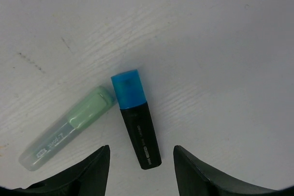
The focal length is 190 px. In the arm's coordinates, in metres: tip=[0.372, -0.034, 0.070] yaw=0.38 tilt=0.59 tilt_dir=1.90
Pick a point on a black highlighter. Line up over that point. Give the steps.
Black highlighter: pixel (140, 135)
Where the gripper would land: (140, 125)
Offset right in the picture ≈ 0.000 m
Offset up in the picture ≈ -0.012 m
Picture right, in the arm's axes = (cos(yaw), sin(yaw)) = (cos(0.38), sin(0.38)) = (0.929, 0.371)
Picture up, in the arm's axes = (-sin(yaw), cos(yaw)) = (-0.371, 0.929)
Move = offset right * picture right + offset up * picture up = 0.000 * (0.929, 0.371) + (-0.012) * (-0.371, 0.929) = (0.004, -0.011) m
Target = tip + move = (0.372, -0.034) + (0.004, -0.011) = (0.376, -0.045) m
Distance to move = sqrt(0.004^2 + (-0.011)^2) = 0.012 m
Lined up to begin with (within 0.02 m)? 0.012 < 0.02, so yes
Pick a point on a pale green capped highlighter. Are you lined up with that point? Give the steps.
Pale green capped highlighter: pixel (67, 128)
Where the gripper would land: (140, 125)
Offset right in the picture ≈ -0.072 m
Offset up in the picture ≈ -0.002 m
Picture right, in the arm's axes = (cos(yaw), sin(yaw)) = (cos(0.38), sin(0.38)) = (0.929, 0.371)
Picture up, in the arm's axes = (-sin(yaw), cos(yaw)) = (-0.371, 0.929)
Move = offset right * picture right + offset up * picture up = -0.072 * (0.929, 0.371) + (-0.002) * (-0.371, 0.929) = (-0.066, -0.029) m
Target = tip + move = (0.372, -0.034) + (-0.066, -0.029) = (0.306, -0.063) m
Distance to move = sqrt((-0.066)^2 + (-0.029)^2) = 0.072 m
Lined up (within 0.02 m)? 0.072 >= 0.02, so no
